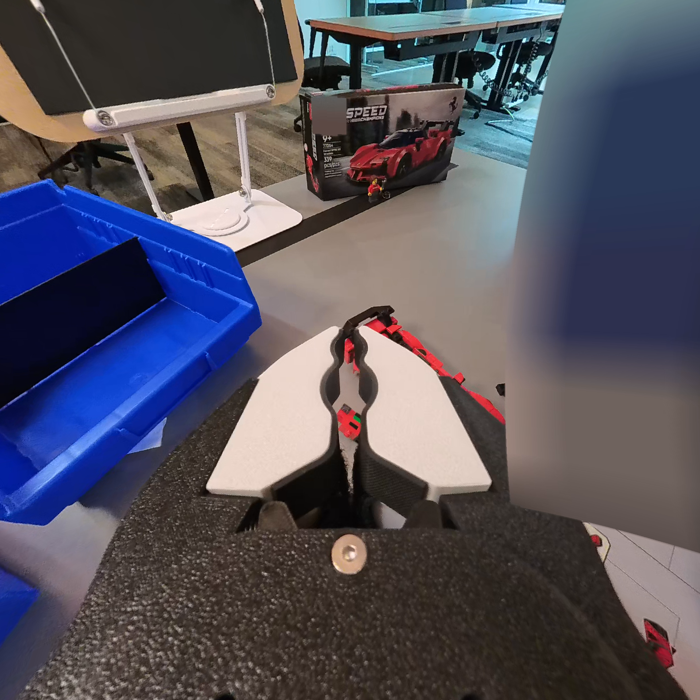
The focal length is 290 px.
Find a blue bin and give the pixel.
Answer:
(125, 363)

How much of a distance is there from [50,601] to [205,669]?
9.88 inches

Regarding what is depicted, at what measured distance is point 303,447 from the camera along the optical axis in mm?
73

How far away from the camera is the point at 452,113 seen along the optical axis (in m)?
0.507

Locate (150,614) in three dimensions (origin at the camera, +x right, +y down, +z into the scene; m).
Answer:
(-0.030, 0.039, 0.044)

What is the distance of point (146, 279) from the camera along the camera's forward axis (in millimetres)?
323

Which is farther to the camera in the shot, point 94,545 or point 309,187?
point 309,187

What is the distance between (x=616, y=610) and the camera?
0.152ft

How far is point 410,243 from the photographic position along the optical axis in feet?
1.485

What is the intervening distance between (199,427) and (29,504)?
0.182 metres

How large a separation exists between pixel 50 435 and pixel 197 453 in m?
0.279

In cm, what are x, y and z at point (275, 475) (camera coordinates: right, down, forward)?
(-1.7, 2.9, 6.7)

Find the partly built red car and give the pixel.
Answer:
[409,346]

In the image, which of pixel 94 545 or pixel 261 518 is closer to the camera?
pixel 261 518

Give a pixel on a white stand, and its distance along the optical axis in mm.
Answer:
(234, 220), 461 mm

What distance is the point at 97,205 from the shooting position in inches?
11.91

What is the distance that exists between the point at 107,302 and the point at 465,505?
0.368m

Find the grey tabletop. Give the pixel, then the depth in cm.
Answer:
(378, 257), 42.6 cm

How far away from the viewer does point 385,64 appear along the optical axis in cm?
481.9

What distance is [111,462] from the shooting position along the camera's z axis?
207mm

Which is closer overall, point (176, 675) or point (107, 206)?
point (176, 675)
